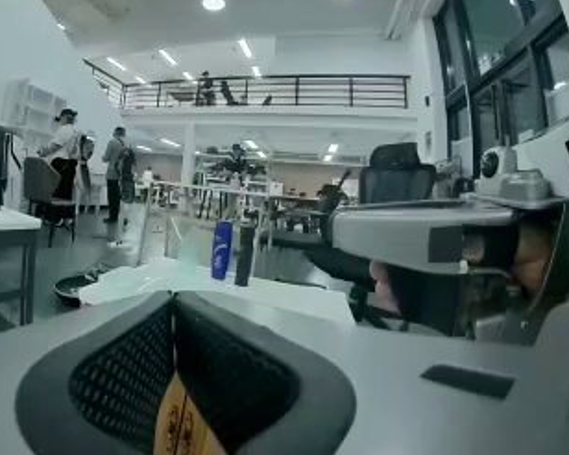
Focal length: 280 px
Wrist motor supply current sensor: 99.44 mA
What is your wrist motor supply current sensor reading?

99.44 mA

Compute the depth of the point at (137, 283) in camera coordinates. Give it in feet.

2.1

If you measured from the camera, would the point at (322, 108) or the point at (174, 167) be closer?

point at (322, 108)

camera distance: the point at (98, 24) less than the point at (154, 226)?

No

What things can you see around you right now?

I can see people standing, desks, chairs, a blue bottle, white shelves, large windows, ceiling lights and an upper level with a railing.

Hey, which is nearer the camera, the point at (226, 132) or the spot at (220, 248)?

spot at (220, 248)

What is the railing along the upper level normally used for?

It keeps people from falling off the edge of the upper level.

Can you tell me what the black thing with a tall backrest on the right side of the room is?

An office chair

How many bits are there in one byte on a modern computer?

Eight bits

